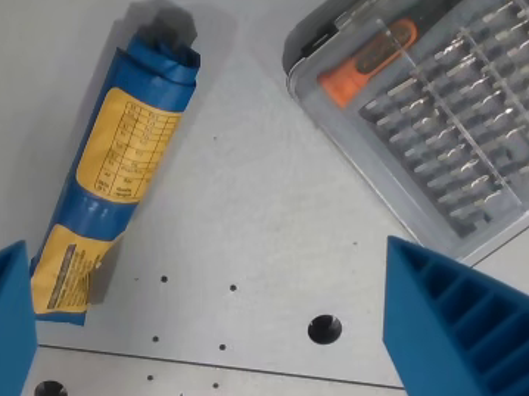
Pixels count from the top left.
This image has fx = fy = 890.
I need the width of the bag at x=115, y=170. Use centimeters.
3.5
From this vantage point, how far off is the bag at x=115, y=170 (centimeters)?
39.8
